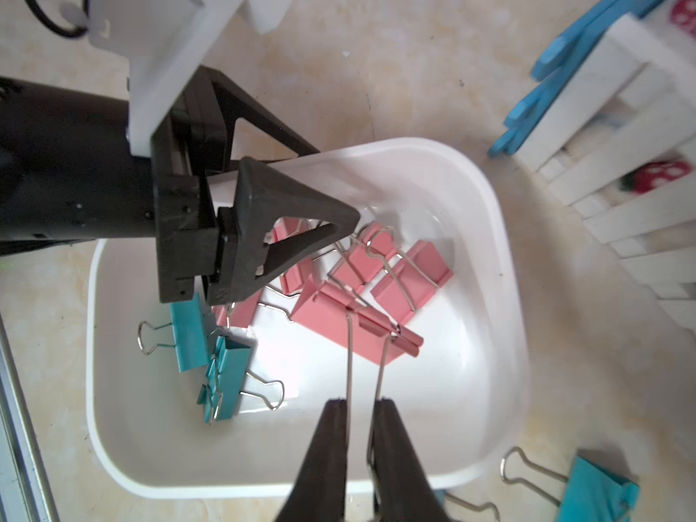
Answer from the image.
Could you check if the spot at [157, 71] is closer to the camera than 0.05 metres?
no

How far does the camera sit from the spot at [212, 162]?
Somewhere near 0.133 metres.

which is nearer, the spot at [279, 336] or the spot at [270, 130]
It looks like the spot at [270, 130] is nearer.

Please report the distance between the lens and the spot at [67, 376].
I'd estimate 0.263 metres.

